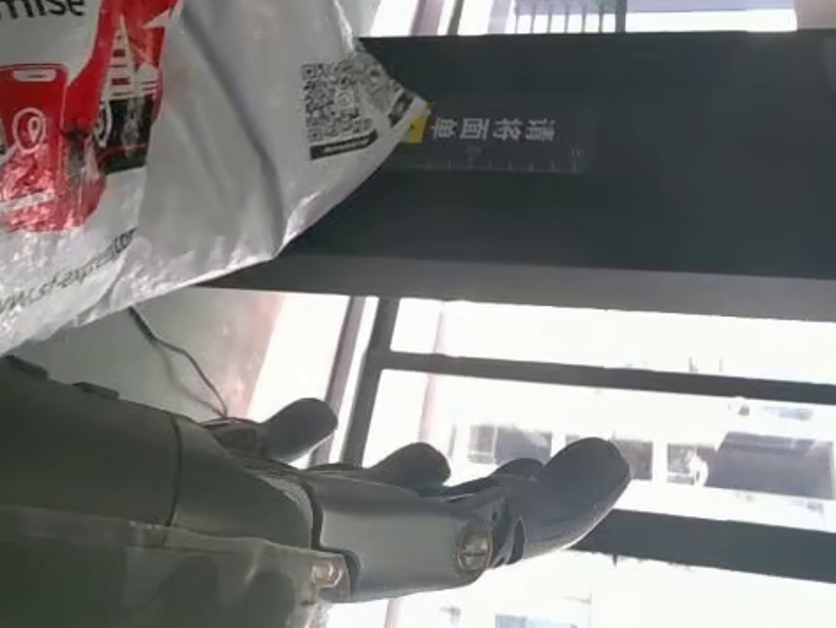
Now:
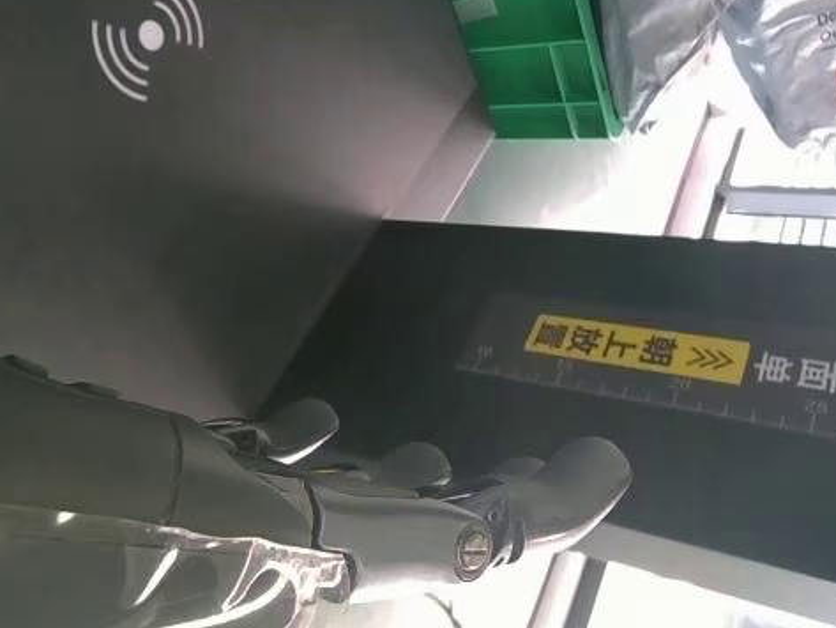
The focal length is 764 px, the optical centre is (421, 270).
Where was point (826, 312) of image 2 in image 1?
[479, 83]
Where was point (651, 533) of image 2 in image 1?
[361, 258]
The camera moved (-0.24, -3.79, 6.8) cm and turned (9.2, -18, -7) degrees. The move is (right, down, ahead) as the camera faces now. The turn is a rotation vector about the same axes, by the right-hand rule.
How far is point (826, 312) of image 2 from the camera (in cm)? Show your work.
Same point in image 1: (479, 83)
Lens distortion: small
Corrected for the turn = (479, 83) rotated by (-9.2, 18, 7) degrees = (747, 224)
Parallax in y = 224 − 312 = -88 px
Pixels from centre = 224 − 270 = -46 px
Depth = (focal length × move down − pixels from centre × move ahead) ÷ parallax = (764 × (-3.79) − (-46) × 6.8) ÷ (-88) = (-2895.56 − (-312.8)) ÷ (-88) = -2582.76 ÷ (-88) = 29.3 cm
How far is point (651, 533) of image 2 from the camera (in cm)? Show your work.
Same point in image 1: (361, 258)
Lens distortion: small
Corrected for the turn = (361, 258) rotated by (-9.2, 18, 7) degrees = (599, 391)
Parallax in y = 391 − 533 = -142 px
Pixels from centre = 391 − 270 = 121 px
Depth = (focal length × move down − pixels from centre × move ahead) ÷ parallax = (764 × (-3.79) − 121 × 6.8) ÷ (-142) = (-2895.56 − 822.8) ÷ (-142) = -3718.36 ÷ (-142) = 26.2 cm
